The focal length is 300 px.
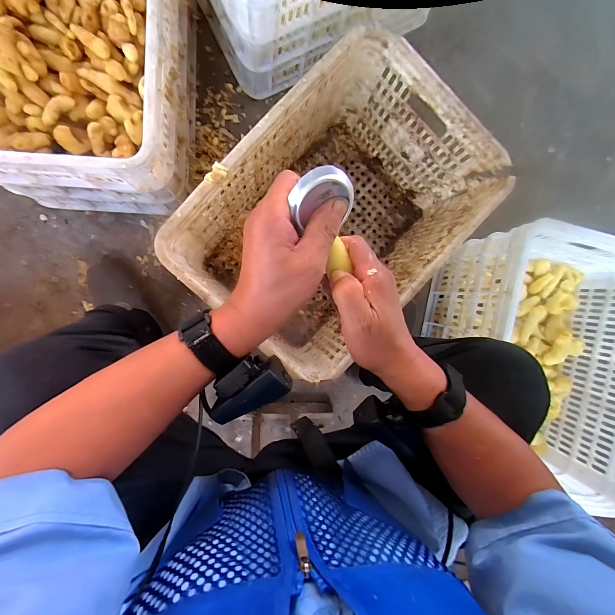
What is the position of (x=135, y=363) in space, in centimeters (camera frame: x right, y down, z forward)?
(-13.6, 4.4, 24.0)

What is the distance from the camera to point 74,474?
0.209 meters

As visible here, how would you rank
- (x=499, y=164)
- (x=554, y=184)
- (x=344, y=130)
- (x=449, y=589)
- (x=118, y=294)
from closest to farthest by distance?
(x=449, y=589), (x=499, y=164), (x=118, y=294), (x=344, y=130), (x=554, y=184)

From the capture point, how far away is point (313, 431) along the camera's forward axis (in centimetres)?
43.3

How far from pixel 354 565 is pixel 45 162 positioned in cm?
60.0

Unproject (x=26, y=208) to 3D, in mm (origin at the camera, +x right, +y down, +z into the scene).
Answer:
(-638, -225, 688)

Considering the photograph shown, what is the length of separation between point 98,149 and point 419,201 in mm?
692

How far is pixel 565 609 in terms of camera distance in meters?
0.199

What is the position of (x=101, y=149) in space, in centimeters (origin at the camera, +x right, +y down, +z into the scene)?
(-37.0, -28.4, 54.4)

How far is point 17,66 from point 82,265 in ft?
1.215

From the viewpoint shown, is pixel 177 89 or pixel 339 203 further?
pixel 177 89

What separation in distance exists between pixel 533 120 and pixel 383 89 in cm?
56.6

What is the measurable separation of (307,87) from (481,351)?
1.524 ft

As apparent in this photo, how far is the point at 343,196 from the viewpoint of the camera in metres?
0.247

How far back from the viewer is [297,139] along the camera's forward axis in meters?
0.631

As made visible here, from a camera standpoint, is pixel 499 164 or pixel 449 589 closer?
pixel 449 589

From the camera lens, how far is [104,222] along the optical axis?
0.734m

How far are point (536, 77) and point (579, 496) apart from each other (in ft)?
3.372

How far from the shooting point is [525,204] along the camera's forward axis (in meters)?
0.937

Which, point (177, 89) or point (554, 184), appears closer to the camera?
point (177, 89)

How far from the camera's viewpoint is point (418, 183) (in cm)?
72.6

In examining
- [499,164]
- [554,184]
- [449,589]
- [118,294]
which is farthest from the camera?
[554,184]

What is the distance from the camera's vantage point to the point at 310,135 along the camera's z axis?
2.229ft
